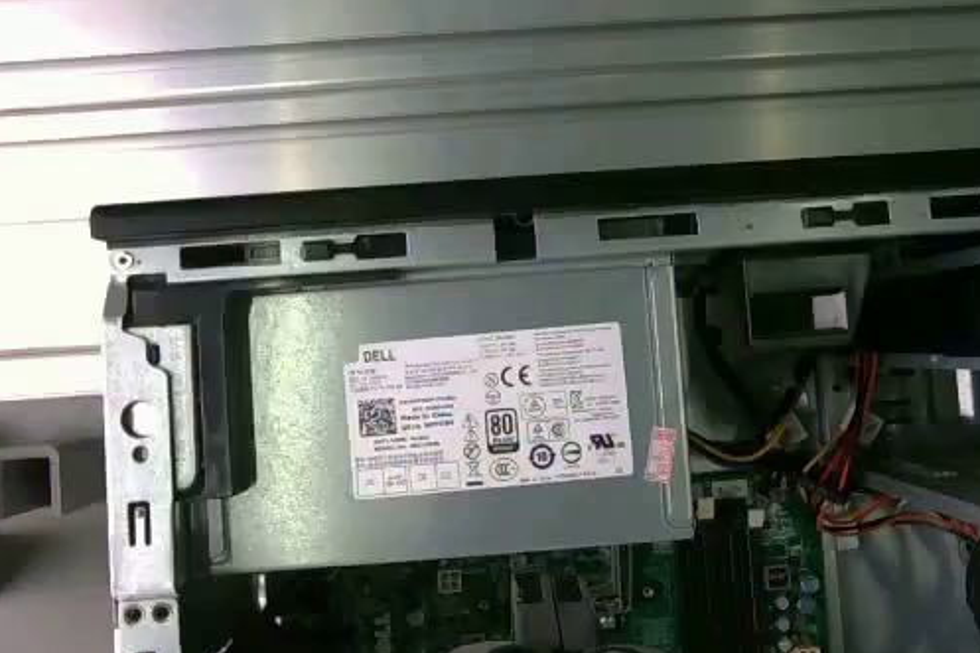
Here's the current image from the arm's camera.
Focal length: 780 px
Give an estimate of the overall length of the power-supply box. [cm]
11.9 centimeters.
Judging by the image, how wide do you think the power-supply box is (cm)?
7.6 centimeters.
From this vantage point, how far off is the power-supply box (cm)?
21.5 centimeters.
